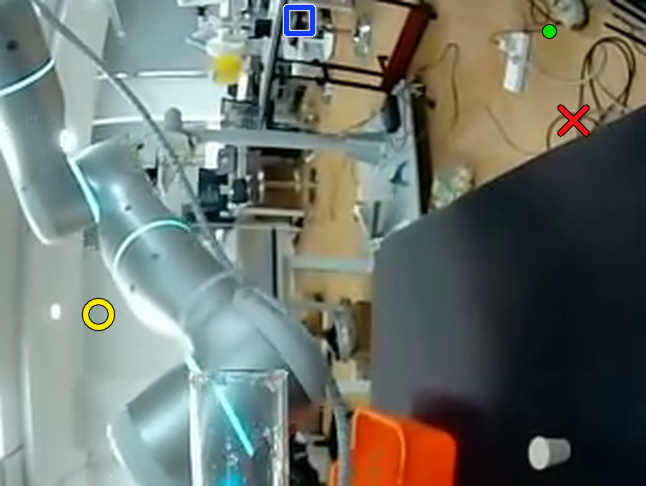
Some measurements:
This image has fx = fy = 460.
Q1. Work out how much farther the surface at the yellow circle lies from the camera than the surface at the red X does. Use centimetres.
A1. 354 cm

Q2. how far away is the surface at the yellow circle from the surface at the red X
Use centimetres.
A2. 498 cm

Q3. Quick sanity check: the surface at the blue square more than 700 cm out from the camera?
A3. no

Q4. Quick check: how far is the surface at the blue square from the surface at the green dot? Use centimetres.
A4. 301 cm

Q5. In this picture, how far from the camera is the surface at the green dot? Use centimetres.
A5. 127 cm

